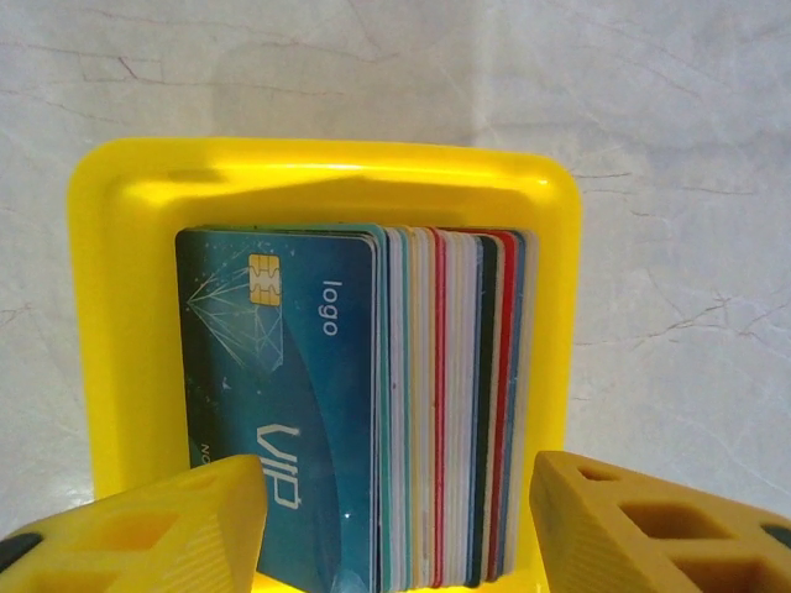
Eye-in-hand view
**Straight-line distance, gripper fingertips to the yellow tray at x=119, y=273?
Options: 13 centimetres | 7 centimetres | 4 centimetres**
7 centimetres

**What is the depth gap between the gripper fingertips and the credit cards at x=310, y=372, along the approach direction only? Roughly is fine.**
1 centimetre

**If the gripper were to line up with the credit cards at x=310, y=372, would it shift left or right?
Options: right | left**
left

